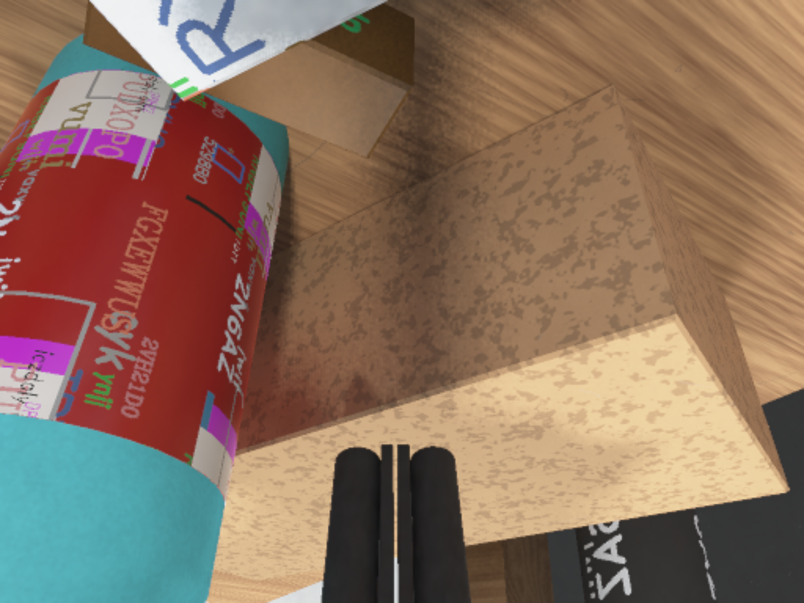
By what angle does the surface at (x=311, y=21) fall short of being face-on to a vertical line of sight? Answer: 1°.
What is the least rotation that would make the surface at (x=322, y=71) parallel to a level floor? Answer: 0°.
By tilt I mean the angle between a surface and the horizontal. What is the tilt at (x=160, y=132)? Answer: 90°.
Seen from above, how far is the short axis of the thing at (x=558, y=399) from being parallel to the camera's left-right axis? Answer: 54°.
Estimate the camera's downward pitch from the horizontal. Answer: 36°.
